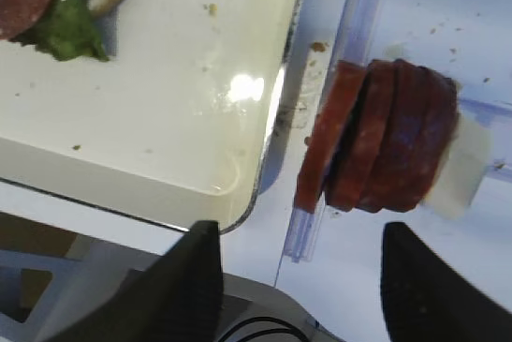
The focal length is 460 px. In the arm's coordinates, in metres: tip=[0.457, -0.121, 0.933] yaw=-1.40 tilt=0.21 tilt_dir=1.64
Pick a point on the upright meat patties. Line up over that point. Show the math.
Upright meat patties: at (384, 140)
Spot straight below the gripper: (330, 173)
Offset right in the picture: about 0.018 m
Offset up in the picture: about 0.012 m
Picture right, in the arm's axes = (cos(yaw), sin(yaw)) = (cos(-1.40), sin(-1.40)) = (0.170, -0.985)
Picture up, in the arm's axes = (-sin(yaw), cos(yaw)) = (0.985, 0.170)
Move = offset right * picture right + offset up * picture up = 0.018 * (0.170, -0.985) + 0.012 * (0.985, 0.170) = (0.015, -0.016) m
Goal = tip + move = (0.457, -0.121) + (0.015, -0.016) = (0.472, -0.137) m
Length of the move = sqrt(0.015^2 + (-0.016)^2) = 0.022 m
Already lined up (within 0.02 m)? 0.022 >= 0.02, so no
